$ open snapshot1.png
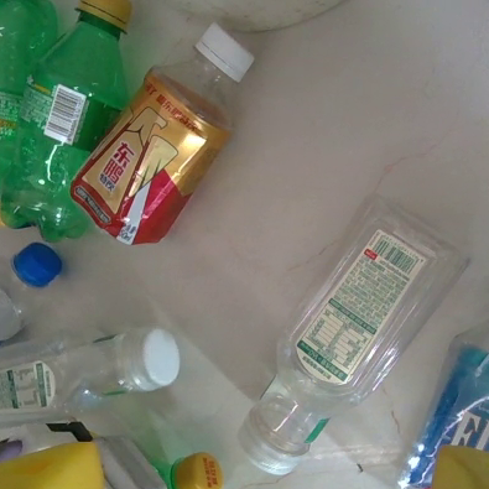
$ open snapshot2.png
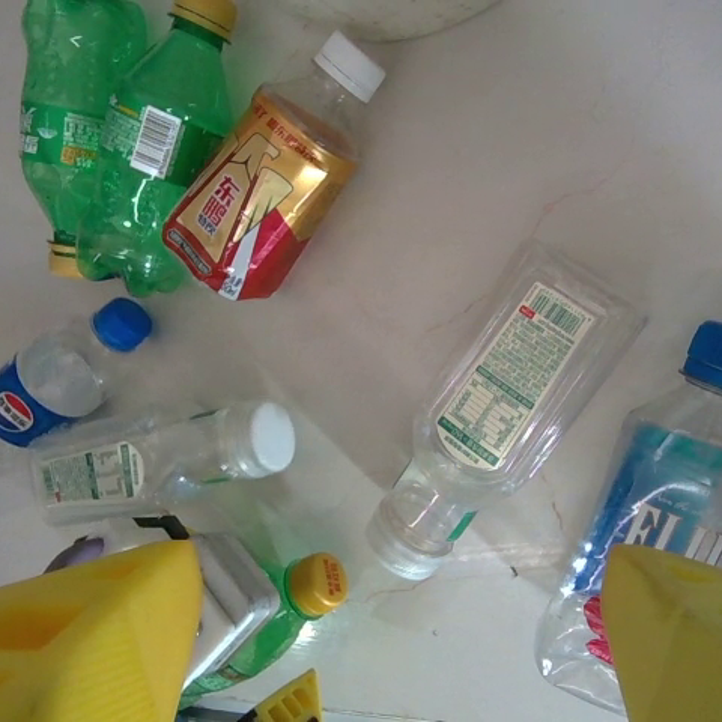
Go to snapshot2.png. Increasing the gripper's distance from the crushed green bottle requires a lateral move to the right.
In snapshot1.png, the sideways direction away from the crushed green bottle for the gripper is right.
